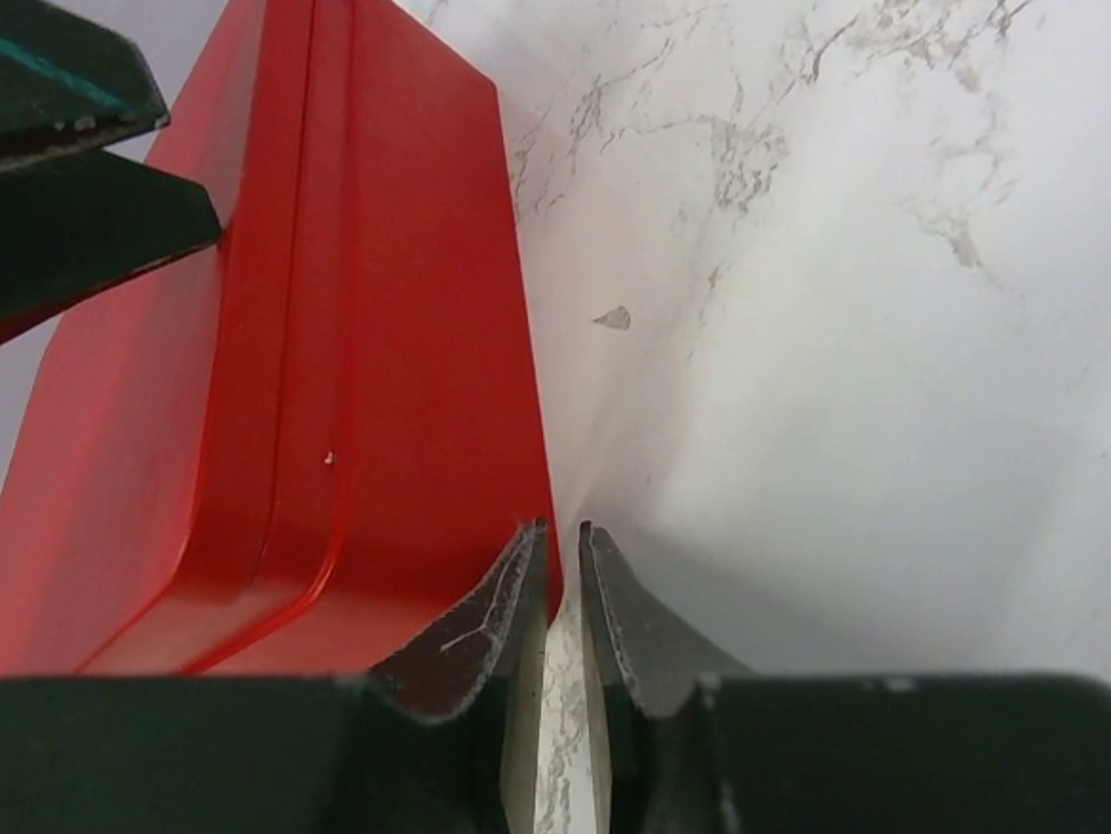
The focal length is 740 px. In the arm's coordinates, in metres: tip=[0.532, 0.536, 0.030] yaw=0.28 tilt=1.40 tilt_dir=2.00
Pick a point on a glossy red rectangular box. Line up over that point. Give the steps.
Glossy red rectangular box: pixel (348, 363)
Going straight down, the gripper lands at: (560, 544)
Offset right in the picture ≈ -0.015 m
Offset up in the picture ≈ 0.029 m
Picture right, in the arm's axes = (cos(yaw), sin(yaw)) = (cos(0.28), sin(0.28)) = (0.961, 0.276)
Picture up, in the arm's axes = (-sin(yaw), cos(yaw)) = (-0.276, 0.961)
Move = offset right · picture right + offset up · picture up = -0.015 · (0.961, 0.276) + 0.029 · (-0.276, 0.961) = (-0.022, 0.024) m
Goal = tip + move = (0.532, 0.536) + (-0.022, 0.024) = (0.510, 0.560) m
Distance to move = √((-0.022)² + 0.024²) = 0.033 m
Lined up to begin with (within 0.02 m)? 0.033 ≥ 0.02, so no
